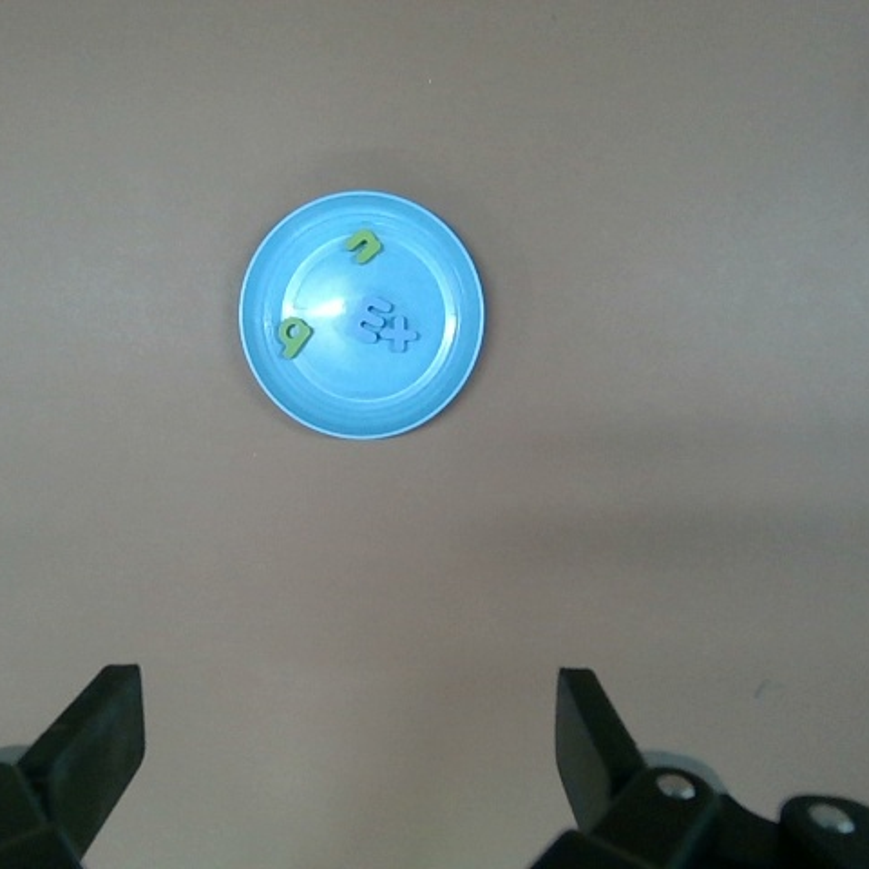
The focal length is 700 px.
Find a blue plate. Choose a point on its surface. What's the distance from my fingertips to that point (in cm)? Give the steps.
Where the fingertips would meet: at (349, 707), depth ≈ 16.4 cm
Blue plate: at (361, 306), depth ≈ 58.6 cm
Forward = object depth − fingertip depth = 58.6 − 16.4 = 42.2 cm
Right of the fingertips ≈ -1.6 cm
Down from the fingertips ≈ -17.5 cm
Distance = √(forward² + right² + down²) = √(42.2² + (-1.6)² + (-17.5)²) = 45.7 cm
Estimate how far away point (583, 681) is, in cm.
14.1
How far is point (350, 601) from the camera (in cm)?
62.3
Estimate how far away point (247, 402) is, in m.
0.604
